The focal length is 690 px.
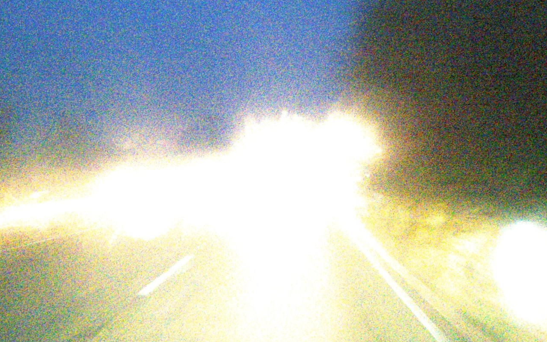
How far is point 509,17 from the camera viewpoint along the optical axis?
16292 mm

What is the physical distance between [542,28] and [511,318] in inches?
314

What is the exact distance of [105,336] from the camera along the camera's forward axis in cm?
656

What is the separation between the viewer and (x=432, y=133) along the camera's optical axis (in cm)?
2001

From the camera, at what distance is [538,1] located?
13.7 metres

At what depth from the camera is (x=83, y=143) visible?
24.9 metres

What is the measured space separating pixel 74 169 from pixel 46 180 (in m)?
0.98

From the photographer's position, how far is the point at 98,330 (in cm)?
681

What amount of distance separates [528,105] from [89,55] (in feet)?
51.2

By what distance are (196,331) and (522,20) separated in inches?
394

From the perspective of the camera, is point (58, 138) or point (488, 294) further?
point (58, 138)

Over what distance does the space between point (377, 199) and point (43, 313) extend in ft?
69.0

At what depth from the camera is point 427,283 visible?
9299mm

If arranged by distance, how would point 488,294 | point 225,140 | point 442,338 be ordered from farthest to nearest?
point 225,140, point 488,294, point 442,338

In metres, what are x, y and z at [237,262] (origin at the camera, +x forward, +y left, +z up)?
(12.17, 0.64, -1.53)

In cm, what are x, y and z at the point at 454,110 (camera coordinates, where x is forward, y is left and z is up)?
(1970, -520, 166)

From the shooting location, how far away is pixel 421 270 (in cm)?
1041

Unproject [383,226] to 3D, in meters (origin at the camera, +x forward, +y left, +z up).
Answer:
(17.97, -2.88, -1.39)

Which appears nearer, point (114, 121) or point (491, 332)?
point (491, 332)

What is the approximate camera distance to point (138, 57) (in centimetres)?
2506

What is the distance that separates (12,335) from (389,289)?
5.12m

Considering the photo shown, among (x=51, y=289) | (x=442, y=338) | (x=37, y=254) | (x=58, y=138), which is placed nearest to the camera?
(x=442, y=338)

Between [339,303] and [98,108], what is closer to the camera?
[339,303]
